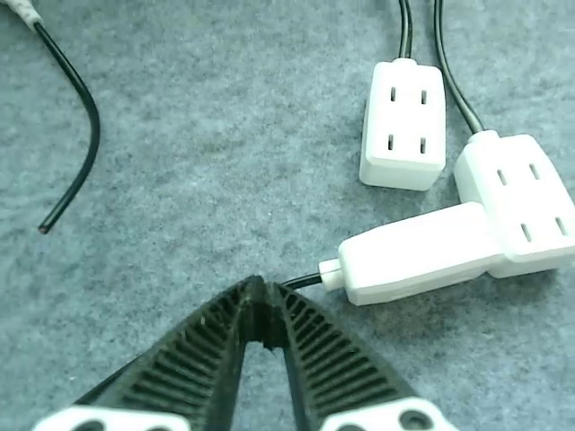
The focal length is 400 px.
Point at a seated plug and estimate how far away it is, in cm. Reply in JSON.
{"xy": [418, 251], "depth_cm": 12.9}
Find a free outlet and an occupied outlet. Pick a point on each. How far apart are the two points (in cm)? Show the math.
Free outlet: pixel (402, 121), depth ≈ 15.4 cm
Occupied outlet: pixel (526, 202), depth ≈ 13.7 cm
Offset in the image plane ≈ 4.9 cm
Depth offset = 15.4 - 13.7 = 1.7 cm
Total distance = √(offset in the image plane² + depth offset²) = √(4.9² + 1.7²) = 5.2 cm
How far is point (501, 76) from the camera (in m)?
0.18
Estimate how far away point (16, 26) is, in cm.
20.9
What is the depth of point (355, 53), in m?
0.19
